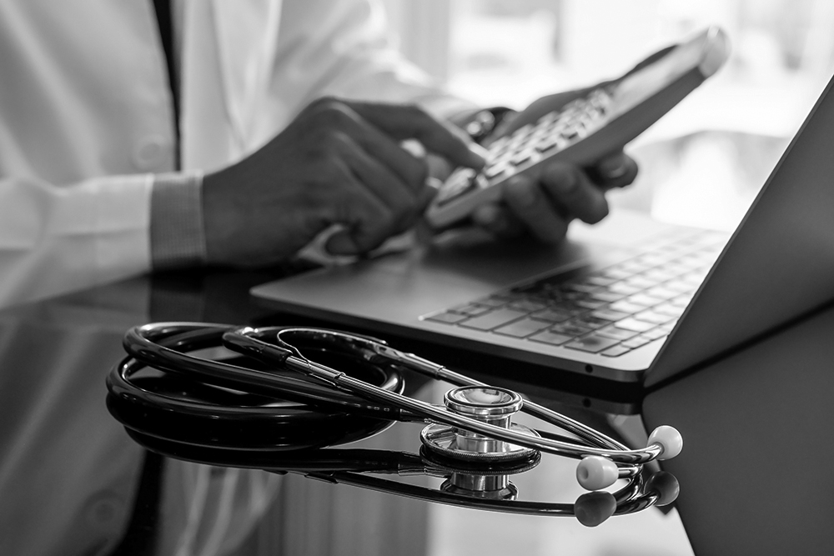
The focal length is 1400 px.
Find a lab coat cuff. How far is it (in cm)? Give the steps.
Pixel: (177, 221)
Edge pixels: (176, 267), (178, 172)
Apparent size = sqrt((178 - 176)**2 + (267 - 172)**2) = 95 px
Physical size ~ 6.4 cm
Depth = focal length * physical size / apparent size = 1400 * 6.4 / 95 = 94.3 cm
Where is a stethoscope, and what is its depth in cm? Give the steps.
Pixel: (341, 402)
Edge pixels: (116, 368), (679, 452)
Apparent size = sqrt((679 - 116)**2 + (452 - 368)**2) = 569 px
Physical size ~ 22.9 cm
Depth = focal length * physical size / apparent size = 1400 * 22.9 / 569 = 56.3 cm
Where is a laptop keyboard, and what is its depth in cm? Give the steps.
Pixel: (598, 301)
Edge pixels: (423, 318), (708, 271)
Apparent size = sqrt((708 - 423)**2 + (318 - 271)**2) = 289 px
Physical size ~ 15.8 cm
Depth = focal length * physical size / apparent size = 1400 * 15.8 / 289 = 76.5 cm
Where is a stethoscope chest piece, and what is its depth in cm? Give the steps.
Pixel: (475, 442)
Edge pixels: (420, 433), (537, 433)
Apparent size = 537 - 420 = 117 px
Physical size ~ 4.5 cm
Depth = focal length * physical size / apparent size = 1400 * 4.5 / 117 = 53.8 cm
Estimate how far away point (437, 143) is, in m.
0.968
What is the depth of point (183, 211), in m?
0.954
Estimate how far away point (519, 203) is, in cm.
93.1
